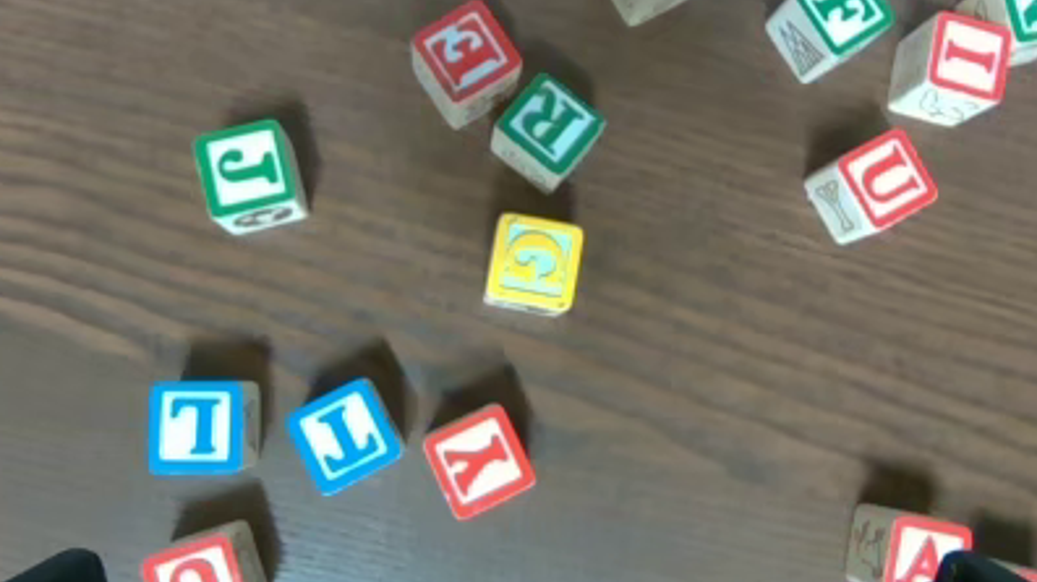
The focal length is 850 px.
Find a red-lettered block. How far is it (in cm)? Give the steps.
Pixel: (479, 458)
Edge pixels: (460, 421), (498, 504)
Span in pixels = √((498 - 460)² + (504 - 421)²) = 91 px
Actual span ≈ 3.1 cm
Depth = focal length · actual span / span in pixels = 850 · 3.1 / 91 = 29.0 cm
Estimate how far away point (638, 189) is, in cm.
33.1
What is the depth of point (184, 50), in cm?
32.2
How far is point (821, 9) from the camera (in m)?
0.311
